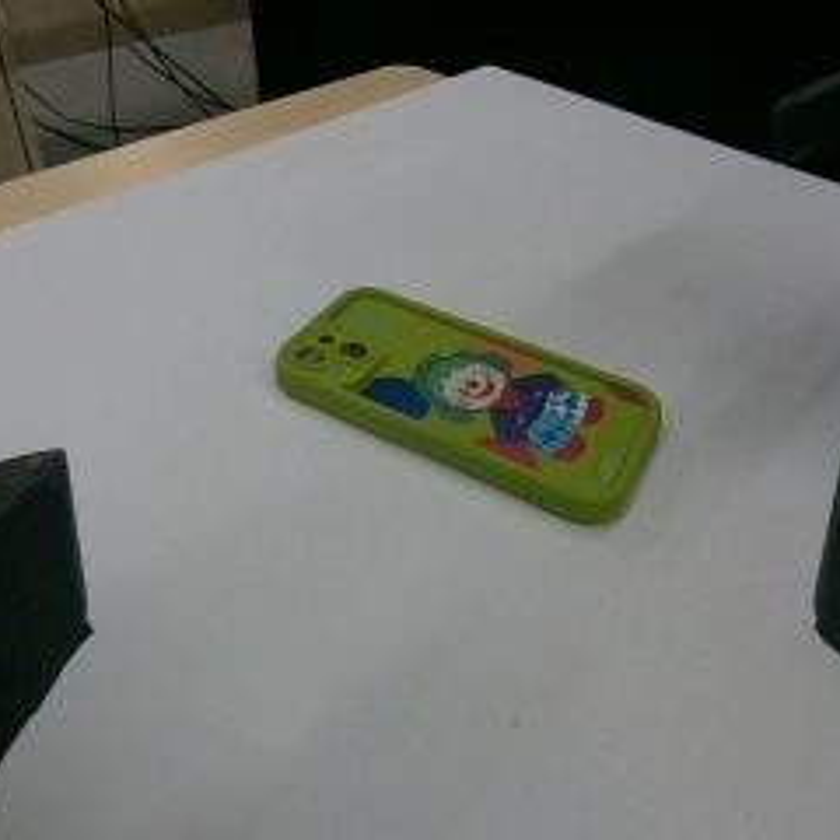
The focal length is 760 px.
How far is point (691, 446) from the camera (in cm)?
30.7
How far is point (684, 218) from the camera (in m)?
0.454
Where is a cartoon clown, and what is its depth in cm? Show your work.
Position in the image: (533, 411)
Edges: (420, 360), (583, 442)
Span in the image = √((583 - 420)² + (442 - 360)²) = 182 px
True span ≈ 7.5 cm
Distance from the camera = focal length · true span / span in the image = 760 · 7.5 / 182 = 31.3 cm
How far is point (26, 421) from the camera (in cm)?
29.6
